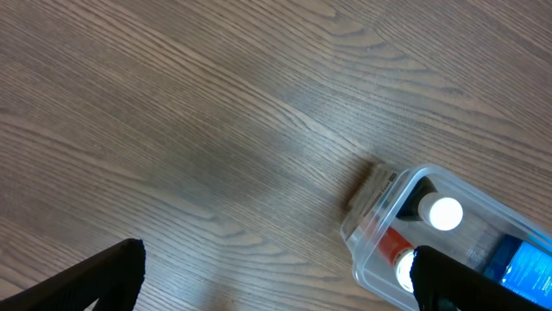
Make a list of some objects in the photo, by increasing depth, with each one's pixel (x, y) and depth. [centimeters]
- red bottle with white cap: [398, 252]; 22.5 cm
- black bottle with white cap: [424, 203]; 24.5 cm
- blue package: [518, 265]; 34.3 cm
- clear plastic bin: [486, 221]; 36.7 cm

